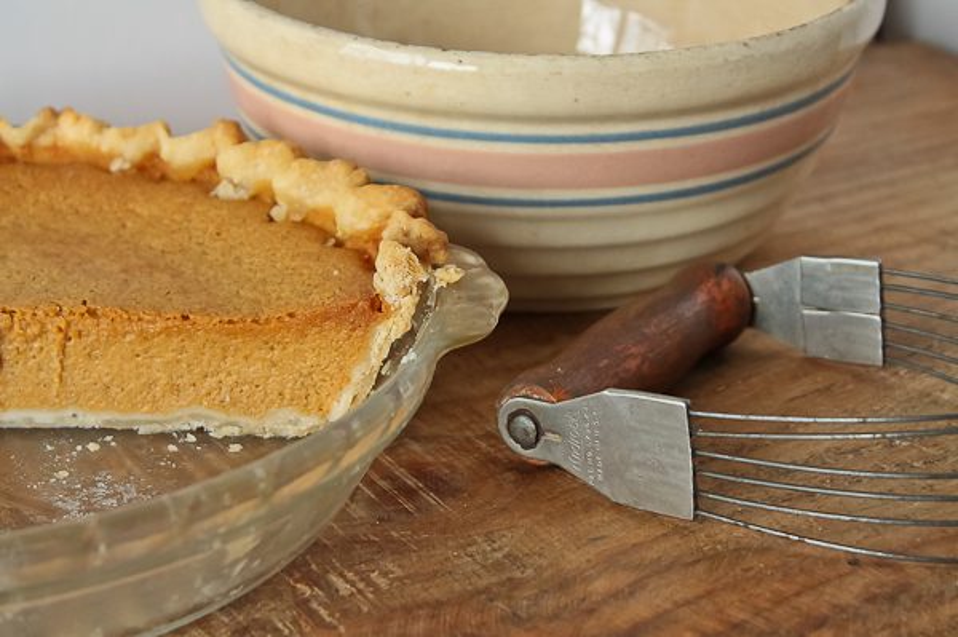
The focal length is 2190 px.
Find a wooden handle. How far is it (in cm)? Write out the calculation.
Pixel: (649, 337)
Endpoints: (502, 398), (751, 292)
Size in the image = √((751 − 502)² + (398 − 292)²) = 271 px
True size ≈ 6.0 cm
Depth = focal length × true size ÷ size in the image = 2190 × 6.0 ÷ 271 = 48.5 cm
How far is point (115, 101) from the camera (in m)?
0.659
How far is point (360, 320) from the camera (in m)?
0.474
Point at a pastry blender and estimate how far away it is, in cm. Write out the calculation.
Pixel: (728, 449)
Endpoints: (502, 398), (955, 417)
Size in the image = √((955 − 502)² + (417 − 398)²) = 453 px
True size ≈ 9.7 cm
Depth = focal length × true size ÷ size in the image = 2190 × 9.7 ÷ 453 = 46.9 cm
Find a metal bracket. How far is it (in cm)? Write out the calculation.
Pixel: (612, 444)
Endpoints: (500, 411), (692, 470)
Size in the image = √((692 − 500)² + (470 − 411)²) = 201 px
True size ≈ 4.1 cm
Depth = focal length × true size ÷ size in the image = 2190 × 4.1 ÷ 201 = 44.7 cm
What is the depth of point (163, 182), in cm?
52.6
